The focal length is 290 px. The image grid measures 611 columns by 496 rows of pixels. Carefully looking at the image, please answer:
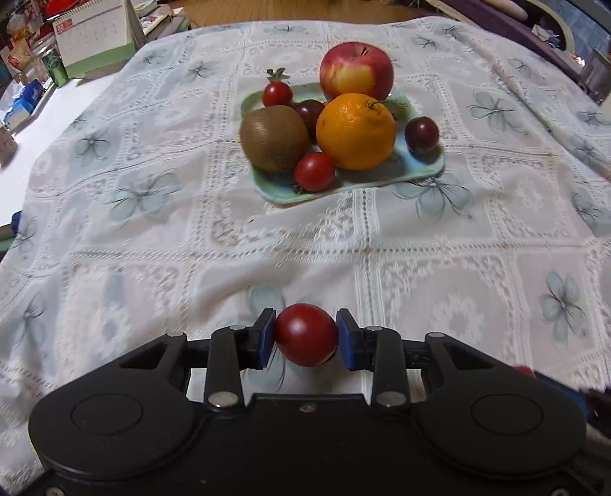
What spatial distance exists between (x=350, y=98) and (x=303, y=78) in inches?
5.56

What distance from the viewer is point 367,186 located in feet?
0.793

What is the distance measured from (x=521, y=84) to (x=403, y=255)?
18.48 inches

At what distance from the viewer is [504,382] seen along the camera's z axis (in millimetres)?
57

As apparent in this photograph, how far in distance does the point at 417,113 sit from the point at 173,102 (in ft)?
0.980

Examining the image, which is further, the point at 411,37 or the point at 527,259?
the point at 411,37

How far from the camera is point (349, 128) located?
20.6 cm

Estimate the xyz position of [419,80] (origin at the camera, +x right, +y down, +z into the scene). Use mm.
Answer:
(145, -219, 305)

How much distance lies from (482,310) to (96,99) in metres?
0.693

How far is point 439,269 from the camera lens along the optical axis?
8.34 inches

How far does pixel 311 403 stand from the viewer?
0.198 ft

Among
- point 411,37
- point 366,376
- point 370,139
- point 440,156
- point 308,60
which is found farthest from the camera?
point 411,37

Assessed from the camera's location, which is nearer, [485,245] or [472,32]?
[485,245]

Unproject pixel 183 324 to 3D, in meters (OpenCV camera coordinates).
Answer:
(-0.086, 0.052, 0.178)

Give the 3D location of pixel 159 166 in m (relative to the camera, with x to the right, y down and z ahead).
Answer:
(-0.146, -0.080, 0.246)

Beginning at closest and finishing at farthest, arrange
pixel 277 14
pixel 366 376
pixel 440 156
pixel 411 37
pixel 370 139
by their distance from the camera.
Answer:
pixel 366 376 < pixel 370 139 < pixel 440 156 < pixel 411 37 < pixel 277 14

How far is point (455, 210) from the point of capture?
23.1 cm

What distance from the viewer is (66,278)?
0.616ft

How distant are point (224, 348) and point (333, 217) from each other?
6.21 inches

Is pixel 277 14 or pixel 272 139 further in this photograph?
pixel 277 14

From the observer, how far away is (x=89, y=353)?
0.538ft

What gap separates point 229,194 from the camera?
23.4 cm

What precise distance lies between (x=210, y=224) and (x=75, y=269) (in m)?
0.138
